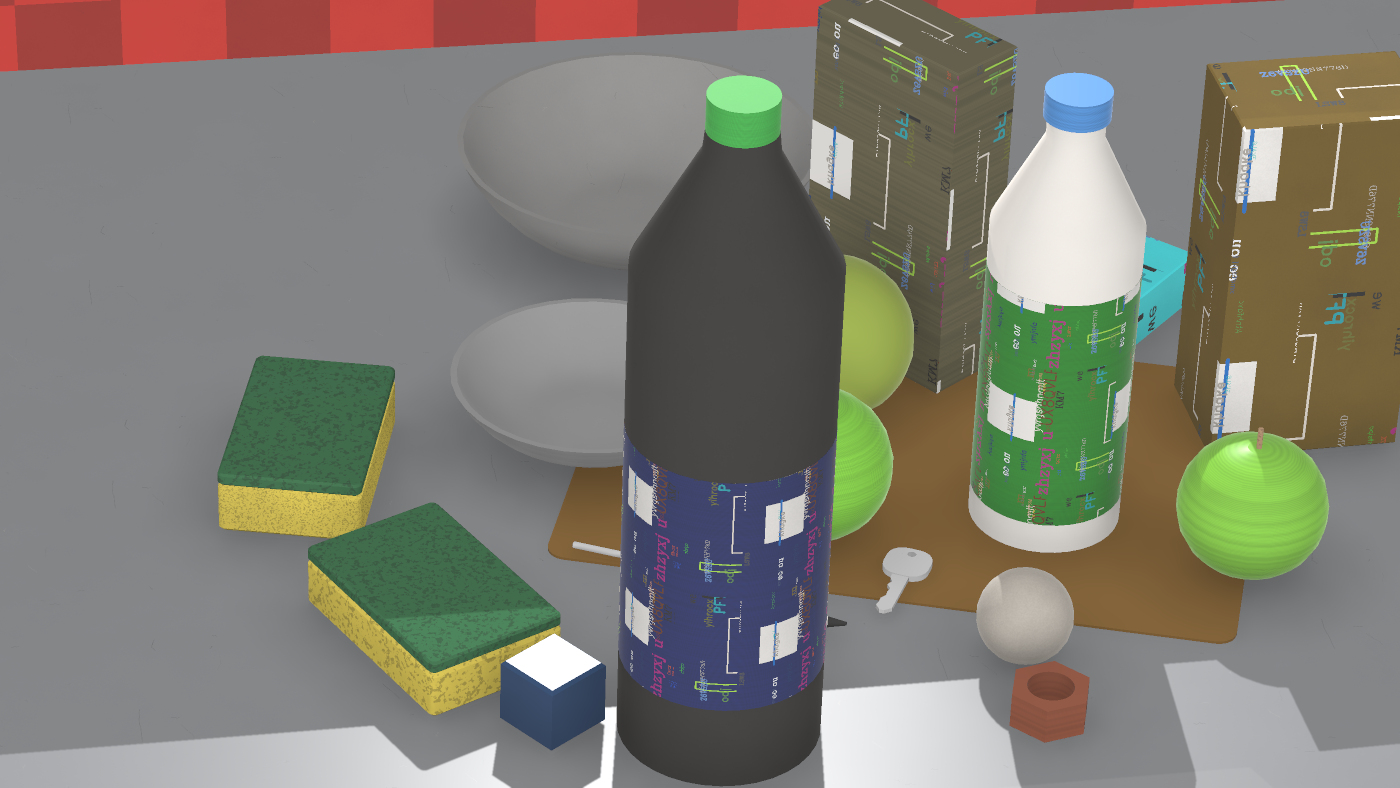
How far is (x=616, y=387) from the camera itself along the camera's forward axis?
224.6cm

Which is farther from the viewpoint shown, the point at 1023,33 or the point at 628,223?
the point at 1023,33

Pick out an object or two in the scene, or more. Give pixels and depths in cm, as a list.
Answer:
- key (902, 573): 212.8 cm
- nut (1049, 701): 203.0 cm

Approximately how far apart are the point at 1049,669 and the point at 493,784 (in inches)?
9.76

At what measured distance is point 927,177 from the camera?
7.226ft

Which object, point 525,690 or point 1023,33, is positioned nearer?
point 525,690

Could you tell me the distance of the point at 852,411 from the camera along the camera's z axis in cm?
212.6

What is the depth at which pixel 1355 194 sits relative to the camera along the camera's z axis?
2151 millimetres

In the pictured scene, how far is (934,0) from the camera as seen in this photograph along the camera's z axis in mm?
2678

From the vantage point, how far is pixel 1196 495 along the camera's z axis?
2.112 m

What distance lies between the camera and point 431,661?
2.020 meters

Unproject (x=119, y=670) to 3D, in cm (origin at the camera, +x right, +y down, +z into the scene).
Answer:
(-25.2, 12.0, 205.7)

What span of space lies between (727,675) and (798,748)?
61 millimetres

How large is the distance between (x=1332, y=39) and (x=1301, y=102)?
16.95 inches

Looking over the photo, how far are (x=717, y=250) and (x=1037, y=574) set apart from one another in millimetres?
274

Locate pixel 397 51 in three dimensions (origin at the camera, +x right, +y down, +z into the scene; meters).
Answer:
(-0.161, -0.182, 2.522)

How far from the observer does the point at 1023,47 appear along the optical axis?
8.354 ft

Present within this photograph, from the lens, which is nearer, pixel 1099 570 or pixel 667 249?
pixel 667 249
